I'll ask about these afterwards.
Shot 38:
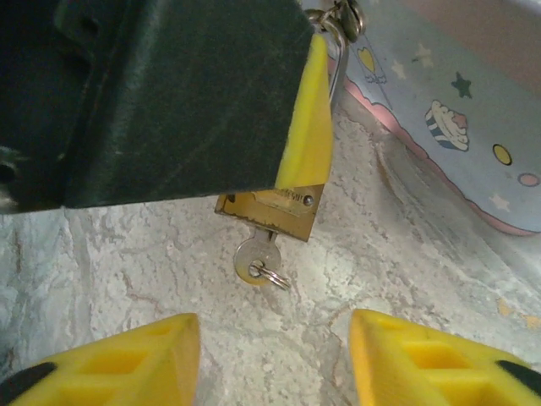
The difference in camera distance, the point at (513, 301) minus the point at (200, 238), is -4.2 centimetres.
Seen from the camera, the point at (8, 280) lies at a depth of 16.5 centimetres.
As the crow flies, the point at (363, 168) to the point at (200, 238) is 7.3 centimetres.
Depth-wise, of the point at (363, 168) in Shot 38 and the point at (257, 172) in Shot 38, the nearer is the point at (257, 172) in Shot 38.
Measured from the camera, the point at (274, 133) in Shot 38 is 6.4 centimetres away.
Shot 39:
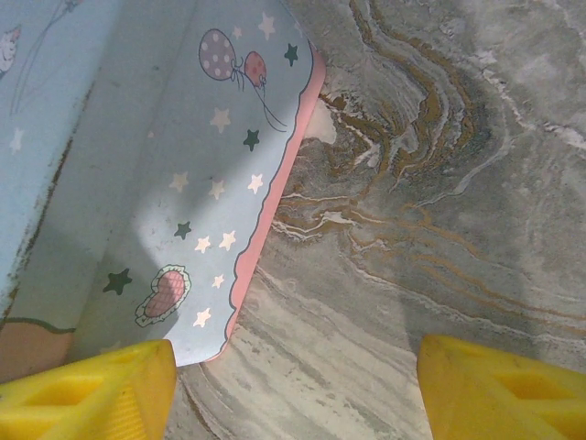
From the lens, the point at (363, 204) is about 11.4 centimetres away.
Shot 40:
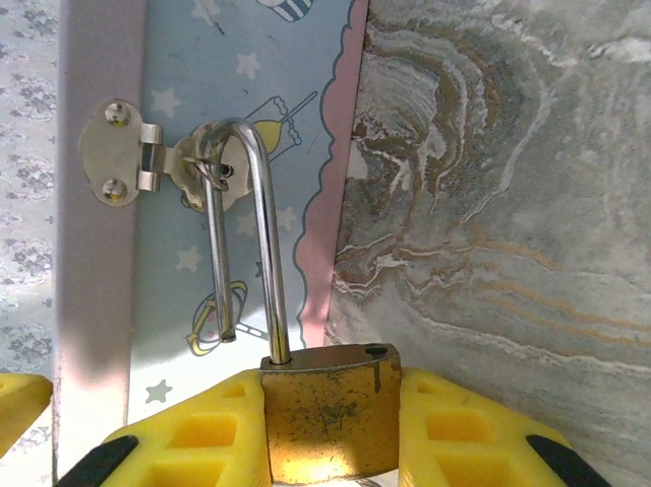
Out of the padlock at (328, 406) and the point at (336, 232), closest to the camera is the padlock at (328, 406).
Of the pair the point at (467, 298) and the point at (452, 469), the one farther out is the point at (467, 298).
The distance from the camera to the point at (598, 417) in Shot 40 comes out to 6.6 centimetres.
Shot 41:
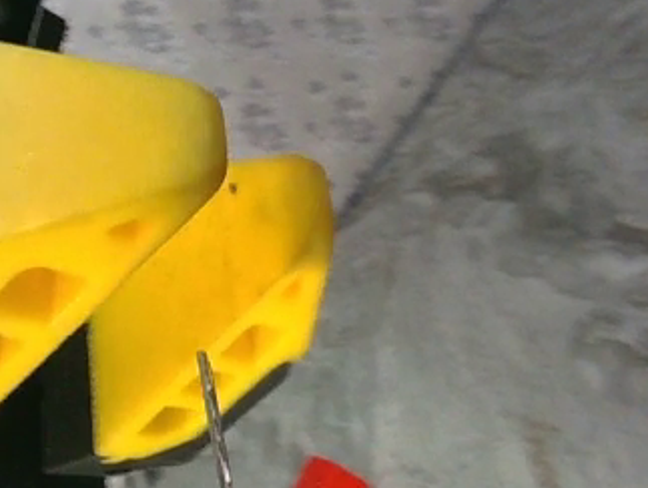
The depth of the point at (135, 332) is 13.7 centimetres.
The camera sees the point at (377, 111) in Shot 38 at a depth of 13.4 centimetres.
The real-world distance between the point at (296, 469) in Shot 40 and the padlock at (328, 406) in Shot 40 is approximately 1.4 centimetres.
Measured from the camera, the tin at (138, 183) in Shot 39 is 8.0 centimetres away.
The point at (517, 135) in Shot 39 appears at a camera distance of 9.5 centimetres.
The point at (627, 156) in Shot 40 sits 6.3 centimetres from the camera.
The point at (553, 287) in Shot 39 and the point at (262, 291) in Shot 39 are 8.5 centimetres apart.
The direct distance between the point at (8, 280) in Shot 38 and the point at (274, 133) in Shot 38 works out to 17.5 centimetres.
